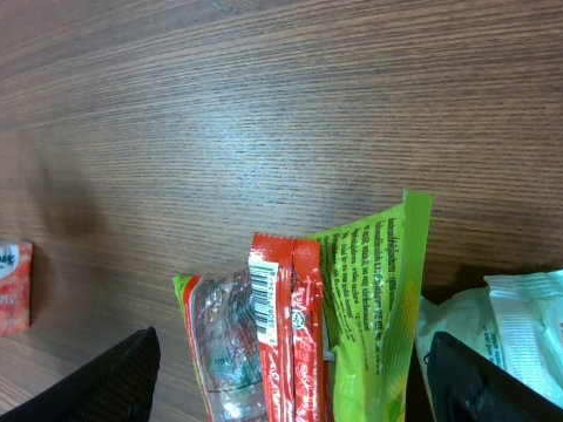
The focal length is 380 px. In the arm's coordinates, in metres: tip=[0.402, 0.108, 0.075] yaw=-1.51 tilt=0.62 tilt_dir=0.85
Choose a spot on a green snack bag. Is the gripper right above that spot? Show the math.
Green snack bag: at (371, 247)
Spot straight below the gripper: (344, 312)
Offset right in the image ≈ 0.008 m
Offset up in the image ≈ 0.022 m
Image right, in the arm's axes = (cos(yaw), sin(yaw)) = (cos(-1.51), sin(-1.51)) = (0.061, -0.998)
Image up, in the arm's axes = (-sin(yaw), cos(yaw)) = (0.998, 0.061)
Move = offset right × image right + offset up × image up = 0.008 × (0.061, -0.998) + 0.022 × (0.998, 0.061) = (0.022, -0.007) m
New position = tip + move = (0.402, 0.108) + (0.022, -0.007) = (0.424, 0.101) m
Length of the move = √(0.022² + (-0.007)²) = 0.023 m
Lined up (within 0.02 m)? 0.023 ≥ 0.02, so no
